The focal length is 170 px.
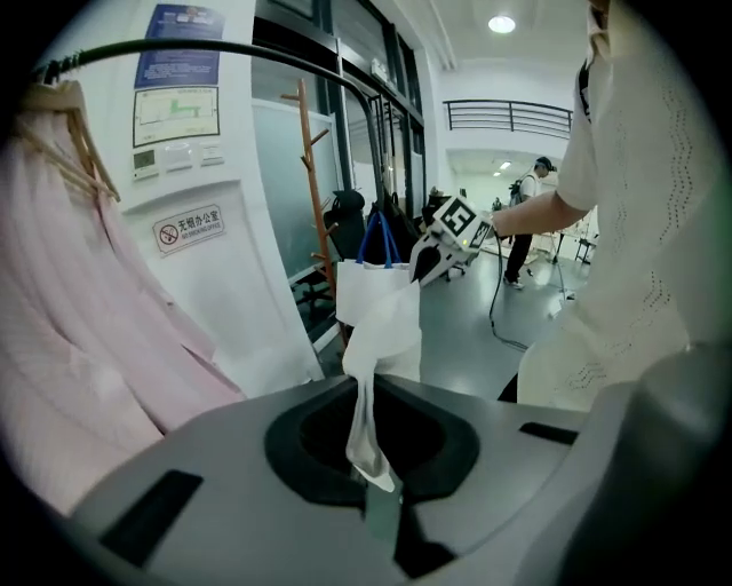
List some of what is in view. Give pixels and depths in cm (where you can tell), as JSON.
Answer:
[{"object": "poster", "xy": [177, 70]}, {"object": "small prohibition sign", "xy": [190, 230]}, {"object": "round ceiling light", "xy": [500, 23]}, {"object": "curved white wall", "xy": [217, 299], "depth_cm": 55.4}, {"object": "railed balcony", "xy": [509, 111]}]

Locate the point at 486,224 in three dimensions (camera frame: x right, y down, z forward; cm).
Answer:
(21.4, -11.2, 25.8)

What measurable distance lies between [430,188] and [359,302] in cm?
358.9

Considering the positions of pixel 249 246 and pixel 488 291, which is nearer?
pixel 249 246

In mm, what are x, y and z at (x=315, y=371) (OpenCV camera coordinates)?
(-349, 584, 1125)

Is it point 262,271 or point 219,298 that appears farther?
point 262,271

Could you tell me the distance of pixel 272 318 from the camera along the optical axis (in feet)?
2.57

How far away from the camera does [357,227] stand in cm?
135.2

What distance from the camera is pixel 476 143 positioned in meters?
2.99

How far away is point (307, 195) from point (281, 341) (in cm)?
104.5

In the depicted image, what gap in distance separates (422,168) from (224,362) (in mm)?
4090

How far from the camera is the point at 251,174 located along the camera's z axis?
526 mm

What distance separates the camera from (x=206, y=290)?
1.676ft

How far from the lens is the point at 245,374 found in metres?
0.70

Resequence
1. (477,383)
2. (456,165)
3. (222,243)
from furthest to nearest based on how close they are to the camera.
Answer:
(456,165) > (477,383) > (222,243)

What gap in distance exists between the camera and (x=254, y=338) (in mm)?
721

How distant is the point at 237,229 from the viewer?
0.56 meters

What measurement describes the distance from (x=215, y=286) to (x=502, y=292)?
293.2 centimetres
